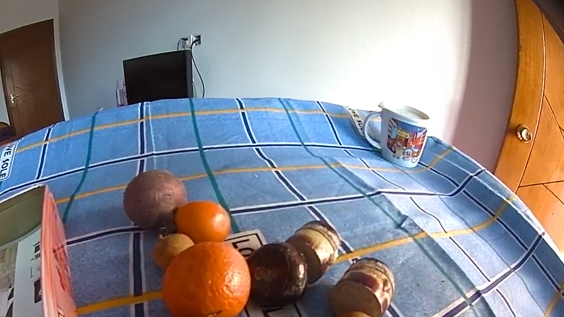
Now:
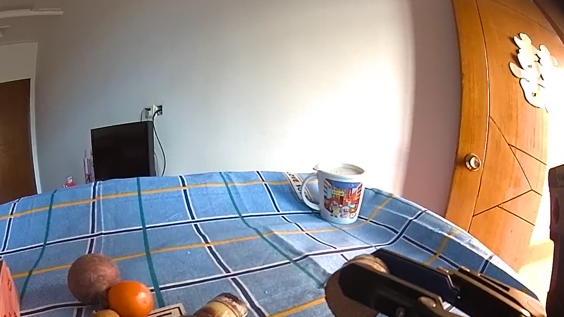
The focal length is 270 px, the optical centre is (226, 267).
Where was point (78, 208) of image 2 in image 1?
[124, 129]
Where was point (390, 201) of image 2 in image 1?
[450, 153]
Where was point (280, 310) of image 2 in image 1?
[364, 246]
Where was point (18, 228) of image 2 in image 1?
[54, 154]
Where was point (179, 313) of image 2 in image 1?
[259, 241]
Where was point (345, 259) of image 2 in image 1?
[414, 203]
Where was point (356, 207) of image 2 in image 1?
[418, 152]
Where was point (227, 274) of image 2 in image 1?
[302, 201]
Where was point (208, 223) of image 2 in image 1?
[271, 148]
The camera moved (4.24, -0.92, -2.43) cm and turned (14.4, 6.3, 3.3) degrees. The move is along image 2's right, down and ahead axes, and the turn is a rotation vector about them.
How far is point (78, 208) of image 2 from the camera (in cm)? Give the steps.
In image 1: (124, 129)
Lens distortion: too large to triangulate
Depth ≈ 38.0 cm
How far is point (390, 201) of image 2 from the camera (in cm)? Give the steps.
In image 1: (450, 153)
Lens distortion: too large to triangulate
Depth ≈ 43.9 cm
